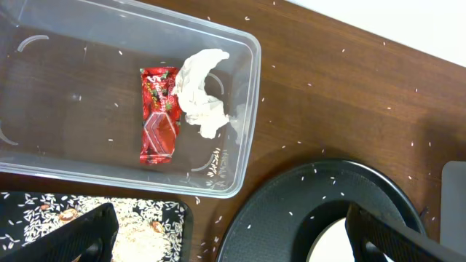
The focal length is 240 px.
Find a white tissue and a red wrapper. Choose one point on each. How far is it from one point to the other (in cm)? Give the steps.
White tissue: pixel (201, 105), depth: about 32.5 cm
Red wrapper: pixel (161, 106), depth: about 32.5 cm
Offset in the image plane: about 5.5 cm
Depth offset = 32.5 - 32.5 = 0.0 cm
Straight-line distance = sqrt(offset in the image plane^2 + depth offset^2) = sqrt(5.5^2 + 0.0^2) = 5.5 cm
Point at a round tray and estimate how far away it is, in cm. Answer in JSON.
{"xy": [303, 199], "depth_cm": 36.1}
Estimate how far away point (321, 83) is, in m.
0.401
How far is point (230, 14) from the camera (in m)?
0.380
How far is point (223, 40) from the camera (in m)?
0.281
